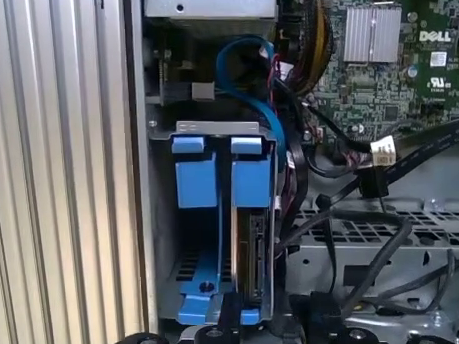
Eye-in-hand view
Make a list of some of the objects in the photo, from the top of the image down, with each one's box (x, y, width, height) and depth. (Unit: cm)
- corrugated metal panel: [344, 7, 58, 56]; 31.7 cm
- black cable: [273, 77, 33, 57]; 26.6 cm
- black cable: [303, 103, 68, 50]; 34.3 cm
- black cable: [280, 129, 29, 110]; 25.1 cm
- black cable: [304, 146, 49, 33]; 34.8 cm
- black cable: [341, 213, 71, 105]; 28.5 cm
- black cable: [323, 218, 15, 76]; 28.4 cm
- black cable: [363, 249, 93, 66]; 26.1 cm

